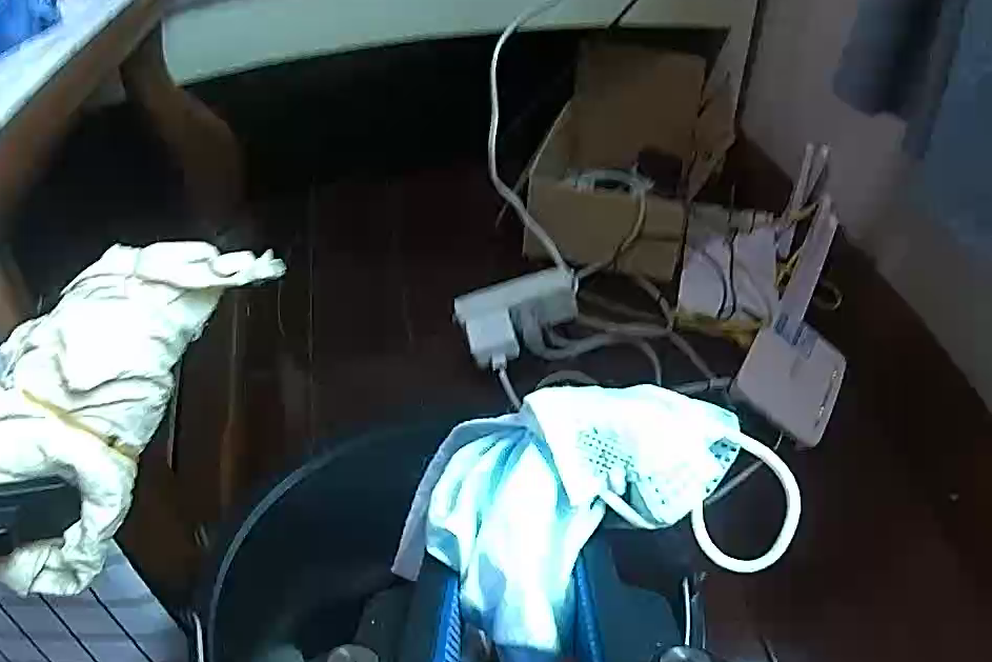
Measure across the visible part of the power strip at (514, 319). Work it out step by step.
Real span ~ 12.8 cm
Endpoints: (467, 336), (575, 298)
Span in pixels = sqrt((575 - 467)**2 + (336 - 298)**2) = 114 px
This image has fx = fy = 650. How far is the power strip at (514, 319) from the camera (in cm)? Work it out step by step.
Distance from the camera = focal length * real span / span in pixels = 650 * 12.8 / 114 = 73.0 cm
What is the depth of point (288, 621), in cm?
34.9
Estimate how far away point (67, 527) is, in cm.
14.1
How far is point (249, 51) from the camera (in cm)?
67.0
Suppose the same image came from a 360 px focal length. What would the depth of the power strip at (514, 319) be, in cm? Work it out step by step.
Distance from the camera = focal length * real span / span in pixels = 360 * 12.8 / 114 = 40.4 cm
